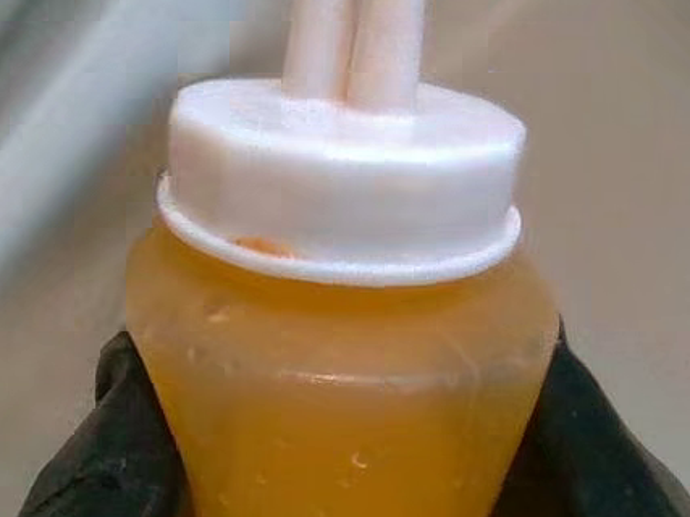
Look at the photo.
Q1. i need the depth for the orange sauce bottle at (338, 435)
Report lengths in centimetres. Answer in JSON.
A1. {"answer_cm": 5.8}

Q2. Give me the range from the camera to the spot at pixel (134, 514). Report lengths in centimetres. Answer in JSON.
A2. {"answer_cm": 5.4}

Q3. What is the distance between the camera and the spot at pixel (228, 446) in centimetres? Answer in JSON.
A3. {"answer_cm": 5.9}

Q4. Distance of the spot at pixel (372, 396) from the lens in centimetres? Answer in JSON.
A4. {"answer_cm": 5.6}

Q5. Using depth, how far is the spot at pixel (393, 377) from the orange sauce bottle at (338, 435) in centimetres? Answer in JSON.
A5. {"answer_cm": 0.8}

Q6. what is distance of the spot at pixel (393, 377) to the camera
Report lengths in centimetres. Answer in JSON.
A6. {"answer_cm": 5.5}

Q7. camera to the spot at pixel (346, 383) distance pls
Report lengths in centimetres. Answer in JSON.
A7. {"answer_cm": 5.5}

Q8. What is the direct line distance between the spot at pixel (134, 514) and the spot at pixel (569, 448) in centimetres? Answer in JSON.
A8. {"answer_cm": 4.0}

